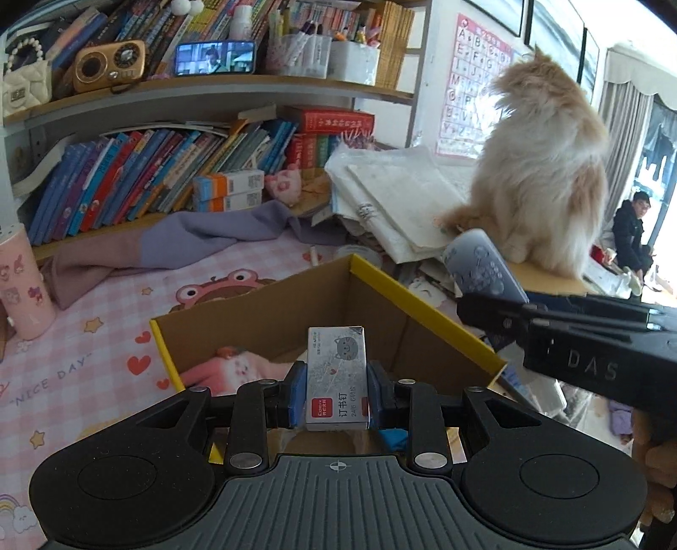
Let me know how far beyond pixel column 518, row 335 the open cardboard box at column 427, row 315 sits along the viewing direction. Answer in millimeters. 178 mm
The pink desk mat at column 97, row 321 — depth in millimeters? 368 mm
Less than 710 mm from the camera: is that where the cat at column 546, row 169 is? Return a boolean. true
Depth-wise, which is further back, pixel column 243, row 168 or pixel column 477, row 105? pixel column 477, row 105
